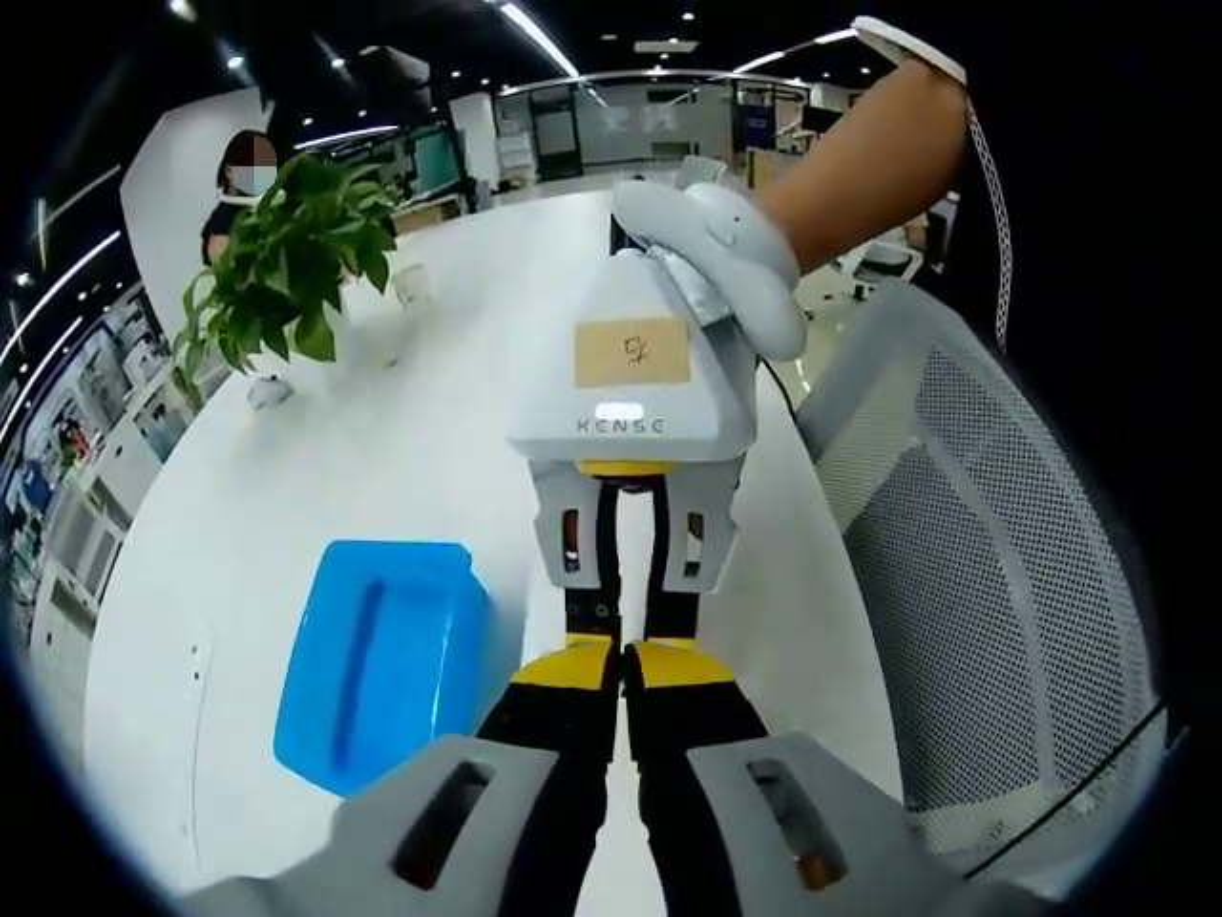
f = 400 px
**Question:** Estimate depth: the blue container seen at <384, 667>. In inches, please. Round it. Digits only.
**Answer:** 8

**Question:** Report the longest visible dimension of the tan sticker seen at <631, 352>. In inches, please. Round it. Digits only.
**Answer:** 1

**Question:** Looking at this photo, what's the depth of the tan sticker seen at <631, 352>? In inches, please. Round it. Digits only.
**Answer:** 3

